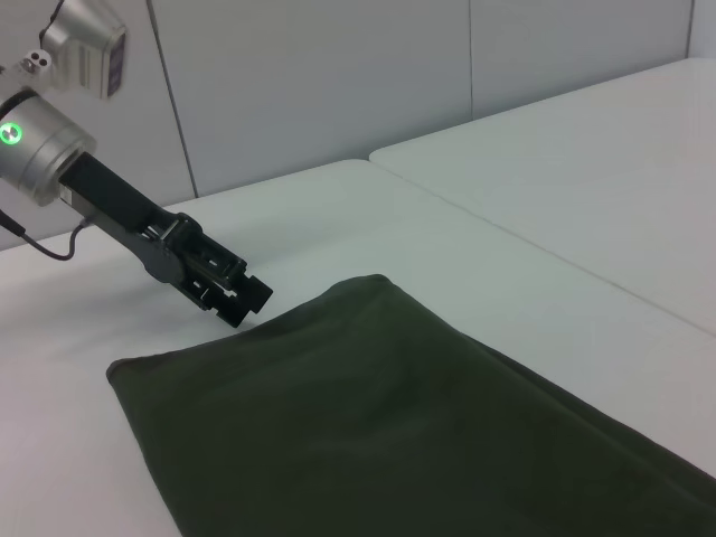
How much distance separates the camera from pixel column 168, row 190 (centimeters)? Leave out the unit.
74.8
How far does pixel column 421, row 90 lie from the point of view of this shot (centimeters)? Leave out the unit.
85.8
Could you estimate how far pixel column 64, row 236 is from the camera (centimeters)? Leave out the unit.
70.5
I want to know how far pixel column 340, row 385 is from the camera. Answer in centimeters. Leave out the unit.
42.8
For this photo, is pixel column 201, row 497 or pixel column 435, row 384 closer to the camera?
pixel column 201, row 497
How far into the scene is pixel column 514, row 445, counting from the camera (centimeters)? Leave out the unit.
36.7
